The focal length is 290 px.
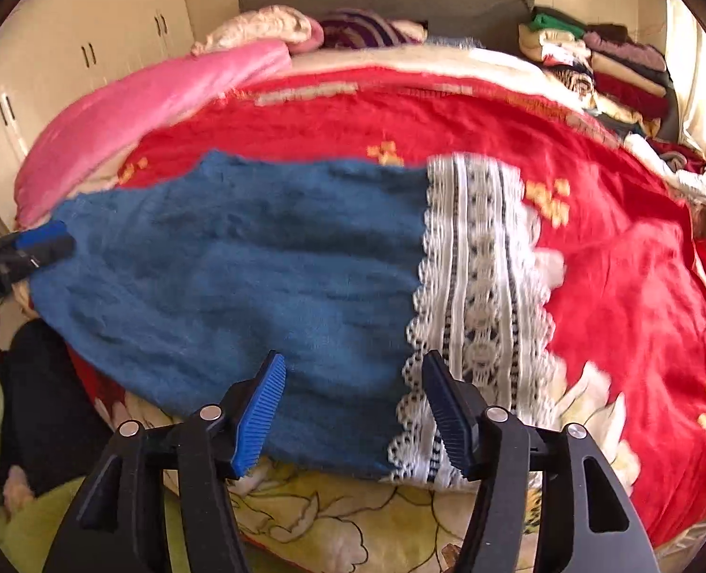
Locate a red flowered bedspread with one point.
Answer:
[625, 279]

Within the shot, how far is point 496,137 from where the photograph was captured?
0.273 meters

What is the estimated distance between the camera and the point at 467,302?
0.140 meters

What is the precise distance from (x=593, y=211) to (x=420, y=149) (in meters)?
0.180

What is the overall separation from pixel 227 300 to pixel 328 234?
74 millimetres

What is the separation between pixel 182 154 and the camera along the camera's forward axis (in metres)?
0.330

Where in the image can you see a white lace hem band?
[483,307]

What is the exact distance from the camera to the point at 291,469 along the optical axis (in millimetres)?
114

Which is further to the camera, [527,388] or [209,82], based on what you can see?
[209,82]

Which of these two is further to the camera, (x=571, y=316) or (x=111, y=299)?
(x=111, y=299)

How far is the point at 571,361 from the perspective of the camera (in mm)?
119

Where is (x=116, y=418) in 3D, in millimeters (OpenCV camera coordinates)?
(-172, 96, 143)

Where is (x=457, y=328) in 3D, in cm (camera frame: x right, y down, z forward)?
(5.0, 2.0, 13.3)

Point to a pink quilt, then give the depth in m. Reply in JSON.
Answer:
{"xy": [152, 123], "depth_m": 0.561}

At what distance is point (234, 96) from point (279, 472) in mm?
730

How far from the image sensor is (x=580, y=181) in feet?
0.661

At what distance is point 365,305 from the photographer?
15.0cm

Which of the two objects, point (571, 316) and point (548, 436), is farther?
point (571, 316)

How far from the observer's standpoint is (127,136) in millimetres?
517

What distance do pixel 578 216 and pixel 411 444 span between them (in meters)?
0.215
